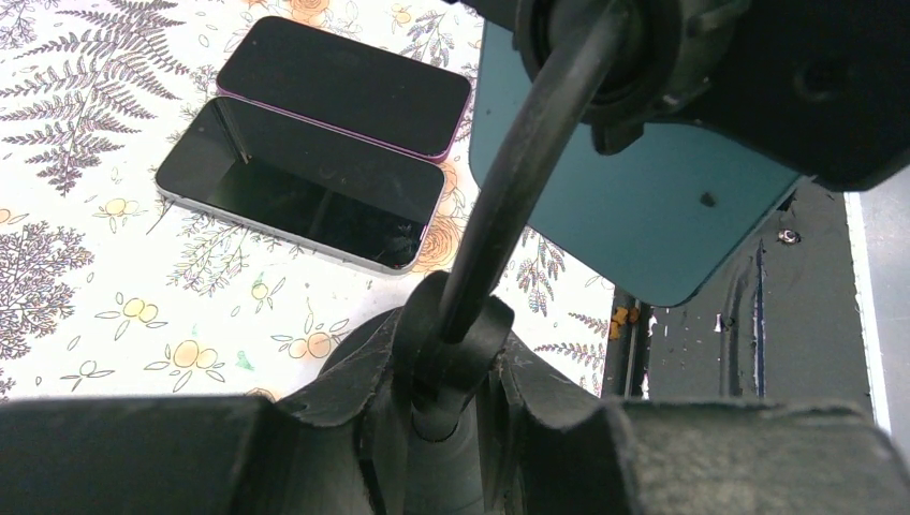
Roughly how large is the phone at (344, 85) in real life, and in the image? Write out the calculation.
Real size ≈ 14.5 cm
Endpoints: (235, 50), (458, 122)
Size in pixels = sqrt((458 - 235)^2 + (122 - 50)^2) = 234 px
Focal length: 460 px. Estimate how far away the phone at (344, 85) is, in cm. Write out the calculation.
Distance from the camera = focal length * real size / size in pixels = 460 * 14.5 / 234 = 28.5 cm
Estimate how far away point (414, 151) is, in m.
0.271
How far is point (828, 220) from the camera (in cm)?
28.3
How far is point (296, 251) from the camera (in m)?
0.243
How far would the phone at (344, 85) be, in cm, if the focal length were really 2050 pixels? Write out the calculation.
Distance from the camera = focal length * real size / size in pixels = 2050 * 14.5 / 234 = 127.0 cm
